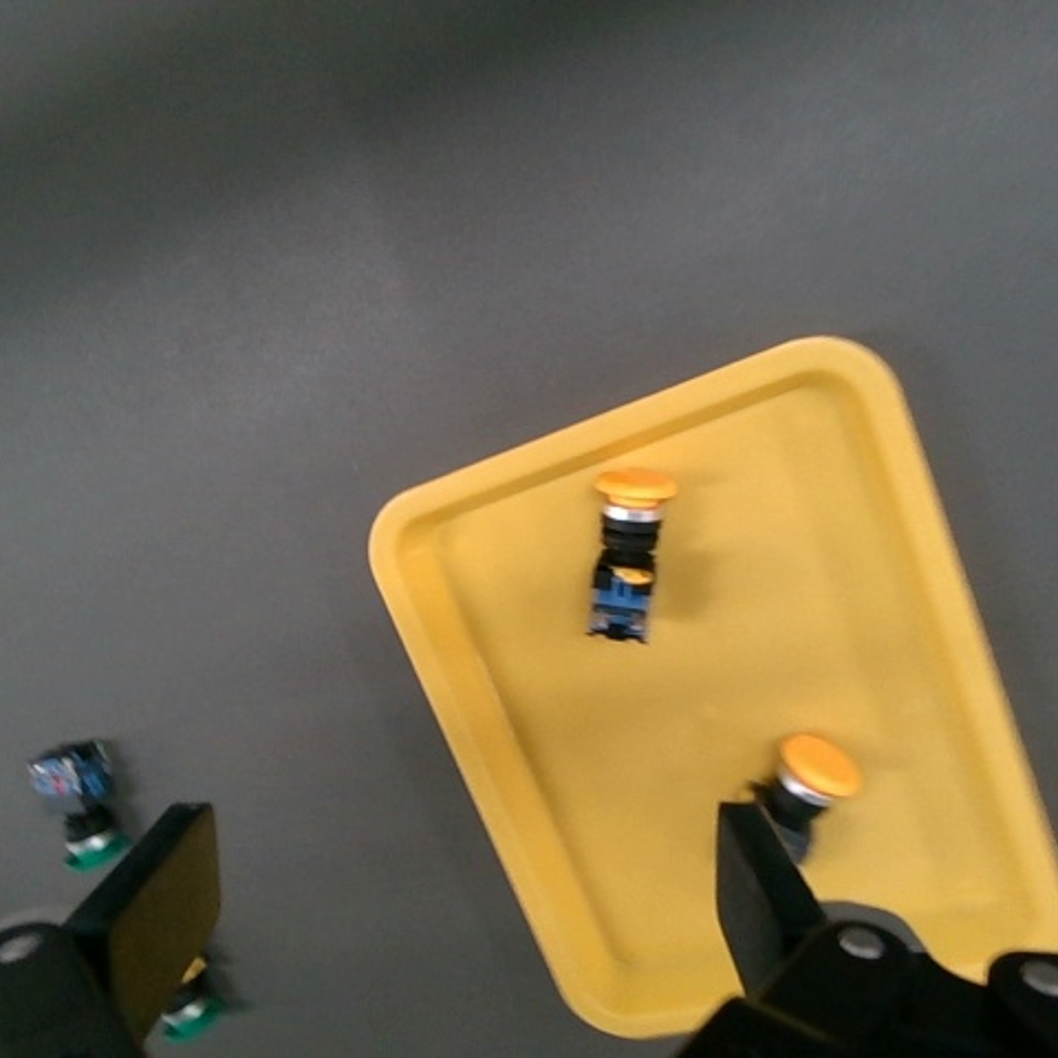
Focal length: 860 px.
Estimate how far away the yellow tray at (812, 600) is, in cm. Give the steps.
Actual size ≈ 26.4 cm
Edge pixels: (474, 801), (980, 627)
Apparent size = sqrt((980 - 474)^2 + (801 - 627)^2) = 535 px
Distance = focal length * actual size / apparent size = 860 * 26.4 / 535 = 42.4 cm
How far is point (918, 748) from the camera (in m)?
0.424
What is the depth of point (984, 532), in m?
0.392
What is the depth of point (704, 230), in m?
0.391
